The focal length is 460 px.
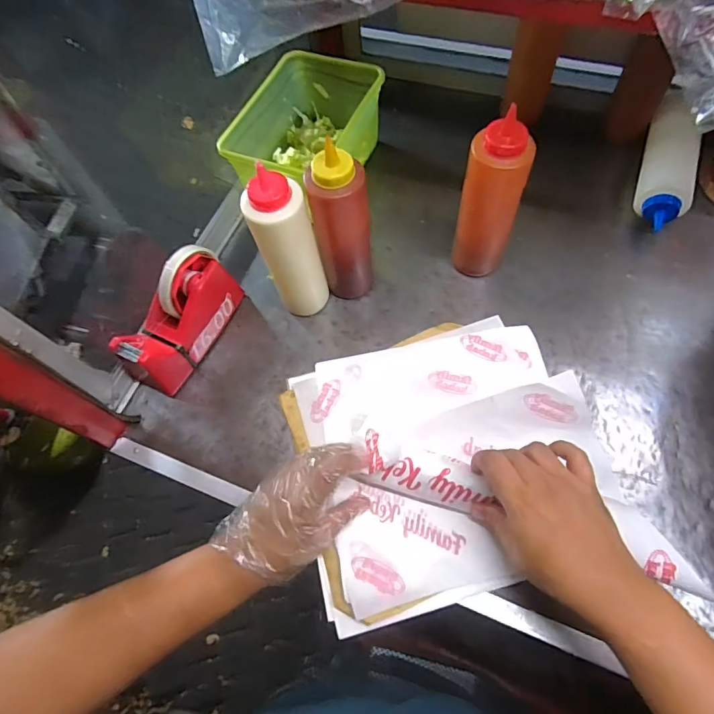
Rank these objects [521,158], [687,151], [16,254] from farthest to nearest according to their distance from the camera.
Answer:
[16,254] > [687,151] > [521,158]

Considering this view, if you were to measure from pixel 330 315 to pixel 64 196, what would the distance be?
1.844 m

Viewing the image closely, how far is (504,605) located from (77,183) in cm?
223.6

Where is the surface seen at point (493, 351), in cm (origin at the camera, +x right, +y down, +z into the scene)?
(15.4, -0.6, 51.7)

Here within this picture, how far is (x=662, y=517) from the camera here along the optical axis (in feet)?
1.458

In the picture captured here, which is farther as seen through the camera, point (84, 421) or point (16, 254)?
point (16, 254)

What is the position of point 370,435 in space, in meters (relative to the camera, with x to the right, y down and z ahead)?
(0.014, 0.078, 0.458)

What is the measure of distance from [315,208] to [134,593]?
1.251 ft

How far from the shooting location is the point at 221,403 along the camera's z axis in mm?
537

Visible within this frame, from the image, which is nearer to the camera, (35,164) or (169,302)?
(169,302)

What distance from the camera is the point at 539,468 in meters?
0.388

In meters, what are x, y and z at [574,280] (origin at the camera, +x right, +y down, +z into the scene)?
(0.264, -0.094, 0.559)

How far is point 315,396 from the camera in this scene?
1.706 ft

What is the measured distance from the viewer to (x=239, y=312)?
587mm

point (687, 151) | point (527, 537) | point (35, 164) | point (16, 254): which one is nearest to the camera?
point (527, 537)

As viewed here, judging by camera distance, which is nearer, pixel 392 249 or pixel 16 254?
pixel 392 249

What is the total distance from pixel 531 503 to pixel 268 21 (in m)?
0.458

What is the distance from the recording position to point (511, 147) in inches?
16.59

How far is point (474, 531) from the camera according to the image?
44.5 centimetres

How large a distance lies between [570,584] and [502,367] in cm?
23.3

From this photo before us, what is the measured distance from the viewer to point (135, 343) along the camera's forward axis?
1.665 feet

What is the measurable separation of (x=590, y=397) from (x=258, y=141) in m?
0.556

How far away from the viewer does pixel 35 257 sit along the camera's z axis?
5.445 feet
